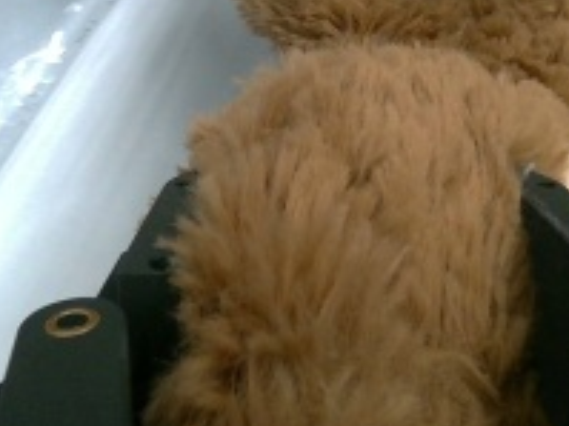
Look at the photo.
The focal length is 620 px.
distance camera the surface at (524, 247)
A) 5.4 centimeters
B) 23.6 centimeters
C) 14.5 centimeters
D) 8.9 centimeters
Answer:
D
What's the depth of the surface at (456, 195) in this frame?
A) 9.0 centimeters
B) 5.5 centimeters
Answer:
A
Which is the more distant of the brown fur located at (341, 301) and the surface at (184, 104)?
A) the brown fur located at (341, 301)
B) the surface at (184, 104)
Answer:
B
